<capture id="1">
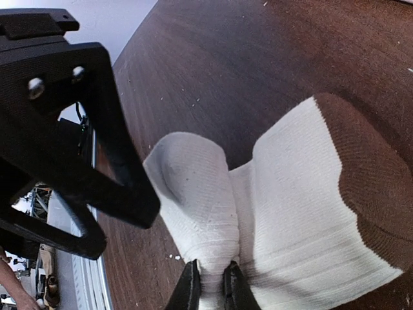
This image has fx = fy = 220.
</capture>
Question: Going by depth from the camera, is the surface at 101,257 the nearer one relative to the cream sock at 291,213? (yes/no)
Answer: No.

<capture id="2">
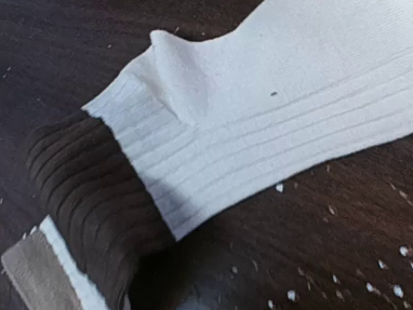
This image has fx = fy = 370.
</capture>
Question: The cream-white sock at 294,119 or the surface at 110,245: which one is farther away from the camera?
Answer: cream-white sock at 294,119

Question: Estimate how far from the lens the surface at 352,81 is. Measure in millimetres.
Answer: 134

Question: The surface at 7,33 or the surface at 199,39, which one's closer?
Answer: surface at 199,39

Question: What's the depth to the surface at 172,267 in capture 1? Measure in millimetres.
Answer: 118

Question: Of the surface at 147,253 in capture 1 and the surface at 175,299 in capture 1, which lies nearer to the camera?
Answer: surface at 175,299 in capture 1

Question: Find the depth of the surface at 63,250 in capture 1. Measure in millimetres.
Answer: 92

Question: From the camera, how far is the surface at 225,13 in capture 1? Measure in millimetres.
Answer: 149

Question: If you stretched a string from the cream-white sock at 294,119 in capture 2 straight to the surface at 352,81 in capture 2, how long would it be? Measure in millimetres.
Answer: 28

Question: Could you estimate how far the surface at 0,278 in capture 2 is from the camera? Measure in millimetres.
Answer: 171

